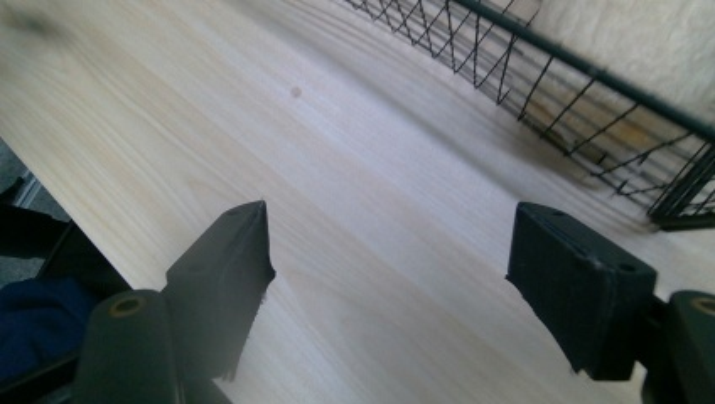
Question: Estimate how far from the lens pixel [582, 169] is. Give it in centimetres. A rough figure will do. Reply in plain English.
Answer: The camera is separated from pixel [582, 169] by 16 cm.

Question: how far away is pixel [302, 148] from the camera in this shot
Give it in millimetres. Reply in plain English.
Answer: The range from the camera to pixel [302, 148] is 200 mm.

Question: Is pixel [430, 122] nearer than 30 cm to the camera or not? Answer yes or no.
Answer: yes

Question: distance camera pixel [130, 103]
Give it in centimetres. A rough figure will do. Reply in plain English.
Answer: The z-distance from the camera to pixel [130, 103] is 24 cm.

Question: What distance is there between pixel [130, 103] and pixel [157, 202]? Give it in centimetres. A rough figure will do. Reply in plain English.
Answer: Between pixel [130, 103] and pixel [157, 202], the distance is 7 cm.

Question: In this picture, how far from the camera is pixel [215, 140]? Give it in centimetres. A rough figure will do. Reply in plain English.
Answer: From the lens, pixel [215, 140] is about 22 cm away.

